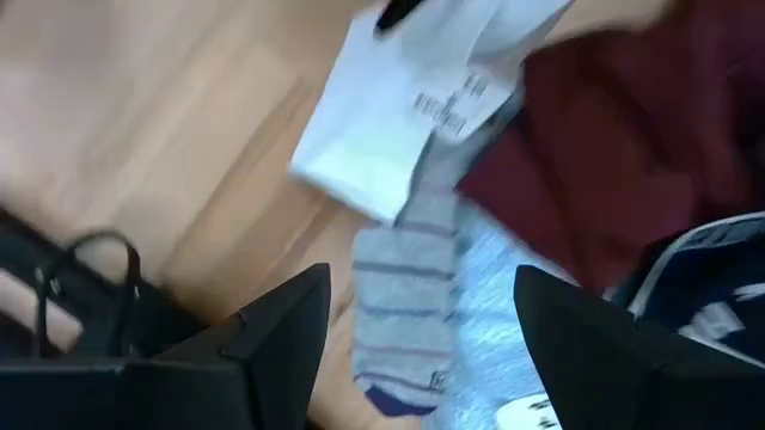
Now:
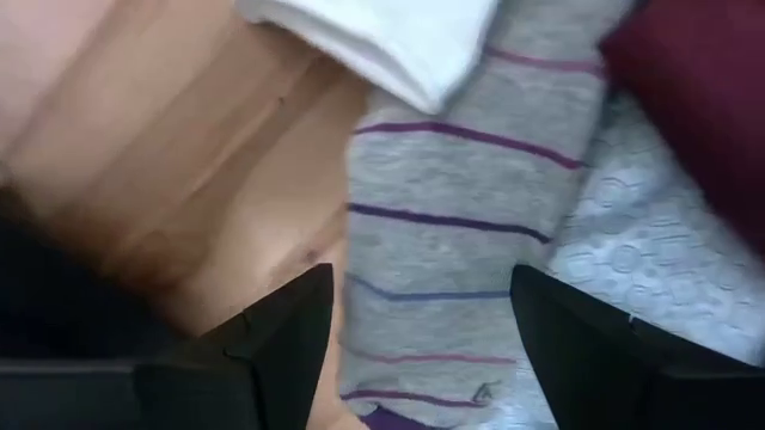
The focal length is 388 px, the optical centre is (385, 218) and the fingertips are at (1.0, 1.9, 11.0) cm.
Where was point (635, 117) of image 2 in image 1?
[478, 214]
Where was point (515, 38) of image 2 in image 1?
[423, 182]
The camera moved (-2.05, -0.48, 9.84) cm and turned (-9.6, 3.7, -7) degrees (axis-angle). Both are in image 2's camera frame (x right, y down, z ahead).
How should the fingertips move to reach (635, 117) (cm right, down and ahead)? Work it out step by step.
Same point in image 1: (478, 214)
Lens distortion: small
Without the rotation = (478, 214) rotated by (9.6, -3.7, 7) degrees = (457, 159)
Shift in x = 457 − 635 = -178 px
Pixels from centre = 457 − 385 = 72 px
Depth = (focal length × move right − pixels from centre × move ahead) ÷ shift = (388 × (-2.05) − 72 × 9.84) ÷ (-178) = (-795.4 − 708.48) ÷ (-178) = -1503.88 ÷ (-178) = 8.4 cm
Right of the camera = (x − centre x) × depth ÷ focal length = (635 − 385) × 8.4 ÷ 388 = 5.4 cm
Down from the camera = (y − centre y) × depth ÷ focal length = (117 − 218) × 8.4 ÷ 388 = -2.2 cm
From the fingertips = (right, down, depth) − fingertips = (5.4, -2.2, 8.4) − (1.0, 1.9, 11.0) = (4.4, -4.1, -2.6) cm
If I closed now, would that point be between the fingertips? no
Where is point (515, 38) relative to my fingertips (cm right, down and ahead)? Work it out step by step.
Same point in image 1: (423, 182)
Lens distortion: small
Without the rotation = (423, 182) rotated by (9.6, -3.7, 7) degrees = (407, 119)
Shift in x = 407 − 515 = -108 px
Pixels from centre = 407 − 385 = 22 px
Depth = (focal length × move right − pixels from centre × move ahead) ÷ shift = (388 × (-2.05) − 22 × 9.84) ÷ (-108) = (-795.4 − 216.48) ÷ (-108) = -1011.88 ÷ (-108) = 9.4 cm
Right of the camera = (x − centre x) × depth ÷ focal length = (515 − 385) × 9.4 ÷ 388 = 3.1 cm
Down from the camera = (y − centre y) × depth ÷ focal length = (38 − 218) × 9.4 ÷ 388 = -4.4 cm
From the fingertips = (right, down, depth) − fingertips = (3.1, -4.4, 9.4) − (1.0, 1.9, 11.0) = (2.1, -6.3, -1.6) cm
If I closed now, would that point be between the fingertips? no
